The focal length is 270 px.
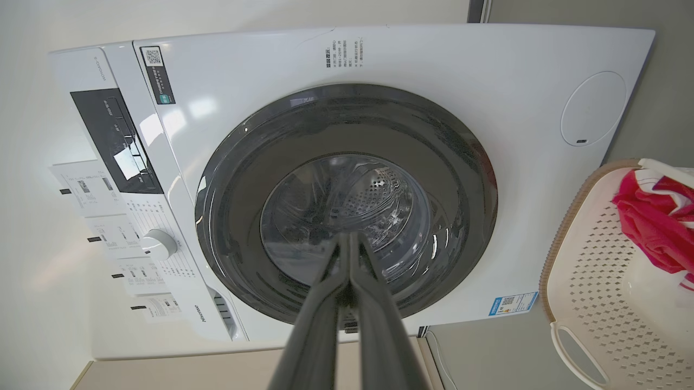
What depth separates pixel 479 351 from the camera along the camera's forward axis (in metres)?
0.977

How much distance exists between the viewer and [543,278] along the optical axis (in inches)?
16.91

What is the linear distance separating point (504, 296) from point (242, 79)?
682 mm

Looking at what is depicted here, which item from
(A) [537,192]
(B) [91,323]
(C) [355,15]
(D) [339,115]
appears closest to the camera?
(D) [339,115]

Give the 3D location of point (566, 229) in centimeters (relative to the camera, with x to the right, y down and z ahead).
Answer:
(33.3, 5.1, 39.0)

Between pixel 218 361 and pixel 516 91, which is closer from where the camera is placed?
pixel 516 91

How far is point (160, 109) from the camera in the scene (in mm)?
354

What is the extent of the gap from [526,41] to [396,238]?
0.368 metres

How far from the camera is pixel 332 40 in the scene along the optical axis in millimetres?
326

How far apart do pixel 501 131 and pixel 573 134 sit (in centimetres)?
12.6

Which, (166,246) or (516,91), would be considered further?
(166,246)

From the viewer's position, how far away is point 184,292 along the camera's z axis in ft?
1.770

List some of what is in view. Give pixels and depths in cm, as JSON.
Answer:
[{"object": "basket", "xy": [596, 287], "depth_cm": 41.0}]

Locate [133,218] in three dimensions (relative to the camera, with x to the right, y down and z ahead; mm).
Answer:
(-370, 40, 447)

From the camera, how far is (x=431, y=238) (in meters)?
0.482

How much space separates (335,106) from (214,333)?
1.955ft

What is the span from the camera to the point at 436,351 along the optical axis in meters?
1.363

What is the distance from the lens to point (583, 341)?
37.9cm
